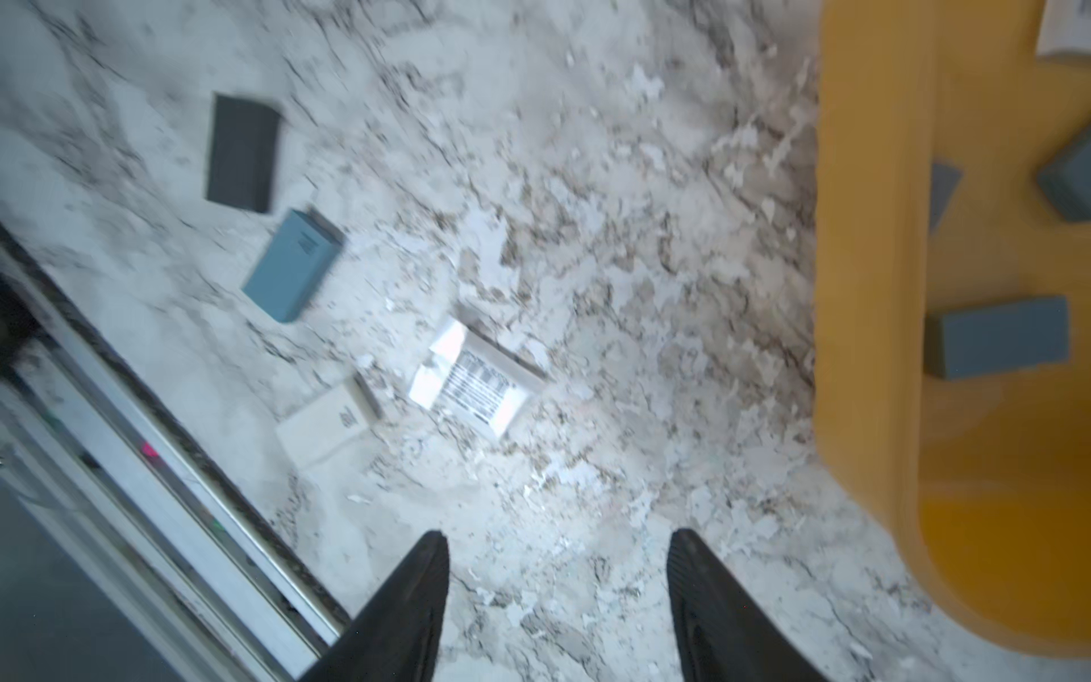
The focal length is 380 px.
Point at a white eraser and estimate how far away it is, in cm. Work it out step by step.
Pixel: (324, 425)
Endpoints: (313, 399), (343, 443)
Apparent size = √((343 − 313)² + (443 − 399)²) = 53 px
Physical size ≈ 2.4 cm
Distance from the camera = focal length × physical size / apparent size = 380 × 2.4 / 53 = 17.2 cm
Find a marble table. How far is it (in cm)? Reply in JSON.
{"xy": [590, 148], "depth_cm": 16.6}
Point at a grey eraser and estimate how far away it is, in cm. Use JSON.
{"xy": [998, 345], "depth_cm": 15.1}
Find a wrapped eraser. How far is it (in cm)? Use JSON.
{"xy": [478, 384], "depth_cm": 17.0}
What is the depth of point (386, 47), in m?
0.168
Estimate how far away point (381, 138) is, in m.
0.173
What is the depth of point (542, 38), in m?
0.162
